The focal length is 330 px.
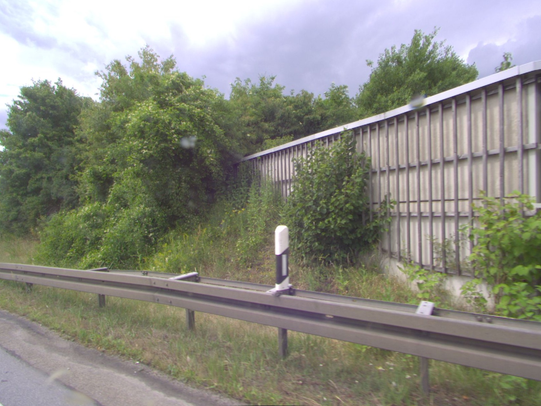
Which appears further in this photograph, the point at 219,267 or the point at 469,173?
the point at 219,267

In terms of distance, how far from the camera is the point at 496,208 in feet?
12.7

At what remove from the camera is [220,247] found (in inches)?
336

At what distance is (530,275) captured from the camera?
11.0 ft

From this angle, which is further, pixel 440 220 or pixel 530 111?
pixel 440 220

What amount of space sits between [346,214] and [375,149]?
130cm

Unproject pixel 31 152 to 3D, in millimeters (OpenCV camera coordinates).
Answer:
(-12362, -2488, 17152)

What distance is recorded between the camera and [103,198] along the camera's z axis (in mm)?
13123

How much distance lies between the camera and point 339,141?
6904 millimetres

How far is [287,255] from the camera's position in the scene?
7.11 m

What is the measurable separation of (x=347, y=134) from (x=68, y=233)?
9.78 m

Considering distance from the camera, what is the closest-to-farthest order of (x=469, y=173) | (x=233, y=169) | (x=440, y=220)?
1. (x=469, y=173)
2. (x=440, y=220)
3. (x=233, y=169)

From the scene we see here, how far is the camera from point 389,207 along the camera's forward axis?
5750 mm

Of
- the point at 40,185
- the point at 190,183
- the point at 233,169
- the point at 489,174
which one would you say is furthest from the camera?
the point at 40,185

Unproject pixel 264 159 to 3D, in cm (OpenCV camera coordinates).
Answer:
(-17, -123, 985)

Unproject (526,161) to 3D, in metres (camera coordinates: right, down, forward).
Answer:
(3.02, -0.47, 3.94)

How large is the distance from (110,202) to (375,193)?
9430 millimetres

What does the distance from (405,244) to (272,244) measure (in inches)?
124

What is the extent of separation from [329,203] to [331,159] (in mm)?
1194

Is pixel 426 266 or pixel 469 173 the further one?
pixel 426 266

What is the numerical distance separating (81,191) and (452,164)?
15.6 meters

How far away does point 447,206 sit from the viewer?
15.8 ft

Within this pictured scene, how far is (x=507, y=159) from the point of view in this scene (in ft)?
13.6
